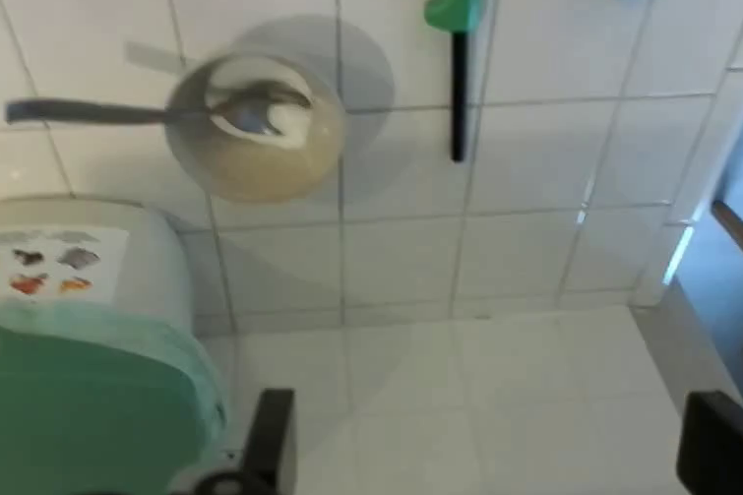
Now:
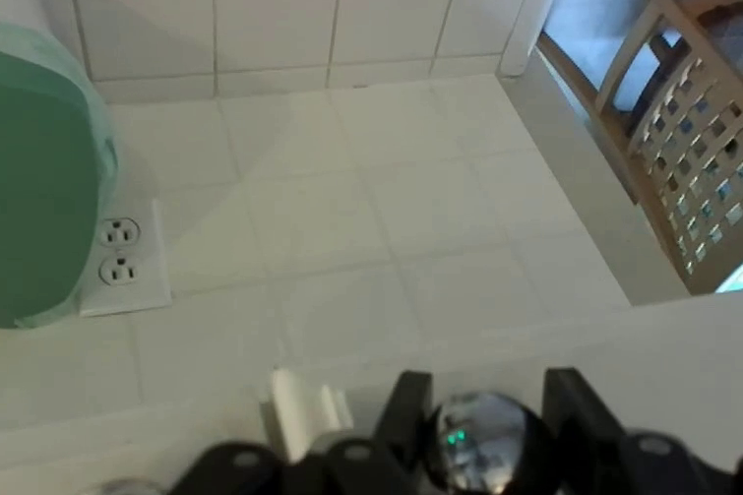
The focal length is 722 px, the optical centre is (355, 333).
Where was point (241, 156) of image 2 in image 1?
[357, 388]
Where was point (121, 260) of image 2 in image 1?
hidden
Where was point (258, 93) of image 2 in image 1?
[382, 323]
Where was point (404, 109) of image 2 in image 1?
[526, 342]
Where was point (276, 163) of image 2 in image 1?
[389, 397]
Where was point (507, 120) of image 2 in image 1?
[636, 356]
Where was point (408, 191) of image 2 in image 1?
[519, 433]
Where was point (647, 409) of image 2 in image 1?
out of view
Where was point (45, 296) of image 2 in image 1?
out of view
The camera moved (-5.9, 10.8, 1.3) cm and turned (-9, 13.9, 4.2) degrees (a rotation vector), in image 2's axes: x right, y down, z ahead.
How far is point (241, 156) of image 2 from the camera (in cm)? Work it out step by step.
Same point in image 1: (357, 388)
Lens distortion: small
Corrected for the turn = (357, 388) rotated by (9, -13.9, -4.2) degrees = (178, 280)
Disparity in y = 280 - 156 = 124 px
Pixels from centre = 280 - 333 = -53 px
Depth = (focal length * move down - pixels from centre * move ahead) / disparity = (722 * 10.8 - (-53) * 1.3) / 124 = (7797.6 - (-68.9)) / 124 = 7866.5 / 124 = 63.4 cm
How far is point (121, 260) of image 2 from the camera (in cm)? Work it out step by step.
Same point in image 1: hidden, so can't triangulate
Depth by eye ≈ 55.8 cm
